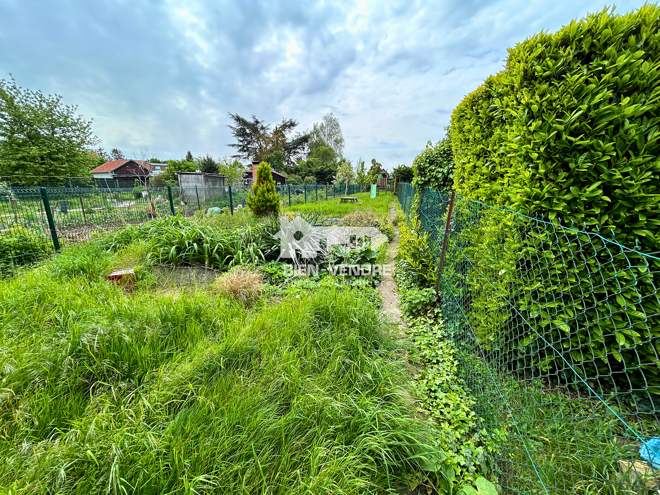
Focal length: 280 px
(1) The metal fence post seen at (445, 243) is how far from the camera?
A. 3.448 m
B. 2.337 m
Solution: A. 3.448 m
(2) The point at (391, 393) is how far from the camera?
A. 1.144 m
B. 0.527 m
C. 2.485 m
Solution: C. 2.485 m
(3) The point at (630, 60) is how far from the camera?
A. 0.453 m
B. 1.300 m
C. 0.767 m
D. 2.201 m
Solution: D. 2.201 m
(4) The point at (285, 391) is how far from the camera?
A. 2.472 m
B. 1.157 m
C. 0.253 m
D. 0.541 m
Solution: A. 2.472 m
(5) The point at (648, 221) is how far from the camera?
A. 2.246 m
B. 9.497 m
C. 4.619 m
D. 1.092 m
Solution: A. 2.246 m
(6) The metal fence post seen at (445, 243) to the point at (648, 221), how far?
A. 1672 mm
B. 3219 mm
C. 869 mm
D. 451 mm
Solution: A. 1672 mm
